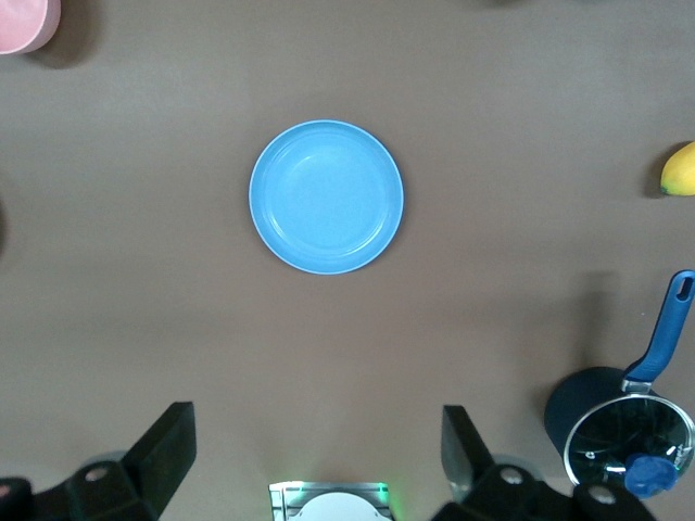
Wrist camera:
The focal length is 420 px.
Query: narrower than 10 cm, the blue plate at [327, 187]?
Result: no
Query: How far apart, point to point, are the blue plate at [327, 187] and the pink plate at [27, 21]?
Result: 41.6 cm
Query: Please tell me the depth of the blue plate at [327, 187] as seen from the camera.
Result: 55.2 cm
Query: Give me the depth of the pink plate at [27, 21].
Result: 51.1 cm
